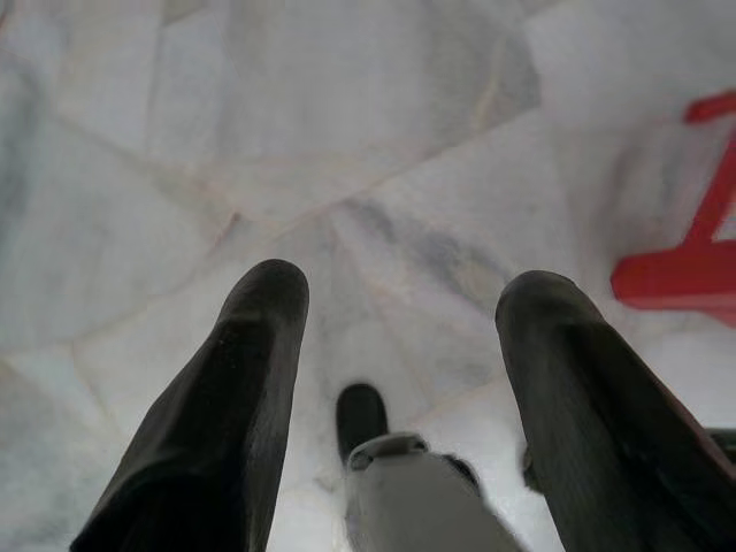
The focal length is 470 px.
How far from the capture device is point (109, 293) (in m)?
0.635

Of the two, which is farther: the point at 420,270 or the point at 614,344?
the point at 420,270

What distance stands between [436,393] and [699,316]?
0.408m

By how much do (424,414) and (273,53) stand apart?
0.552m

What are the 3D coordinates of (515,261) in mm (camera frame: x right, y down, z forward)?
(211, -23, 671)

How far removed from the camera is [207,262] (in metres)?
0.645

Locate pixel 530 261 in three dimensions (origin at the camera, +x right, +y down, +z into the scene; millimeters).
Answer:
(233, -23, 672)

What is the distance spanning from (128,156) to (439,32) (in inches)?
18.71

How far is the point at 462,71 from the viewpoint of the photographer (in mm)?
677

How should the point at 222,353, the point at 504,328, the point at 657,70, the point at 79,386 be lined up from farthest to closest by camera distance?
the point at 657,70, the point at 79,386, the point at 504,328, the point at 222,353

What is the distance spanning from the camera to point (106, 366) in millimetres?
630

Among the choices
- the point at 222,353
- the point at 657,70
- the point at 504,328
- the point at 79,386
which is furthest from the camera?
the point at 657,70

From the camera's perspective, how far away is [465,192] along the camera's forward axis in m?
0.670

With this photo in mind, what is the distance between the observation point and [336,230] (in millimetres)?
657

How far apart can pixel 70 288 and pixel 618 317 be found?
766 millimetres

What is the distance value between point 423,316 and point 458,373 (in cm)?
9.3

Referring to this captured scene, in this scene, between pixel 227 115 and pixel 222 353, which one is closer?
pixel 222 353

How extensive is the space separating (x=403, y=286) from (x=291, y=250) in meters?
0.163

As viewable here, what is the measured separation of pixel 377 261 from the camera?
65.8cm

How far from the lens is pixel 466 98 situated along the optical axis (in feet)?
2.216

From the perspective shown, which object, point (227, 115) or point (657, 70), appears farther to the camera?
point (657, 70)

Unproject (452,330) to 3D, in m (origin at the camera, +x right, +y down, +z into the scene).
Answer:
(0.118, 0.075, 0.660)

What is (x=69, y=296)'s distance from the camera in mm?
631
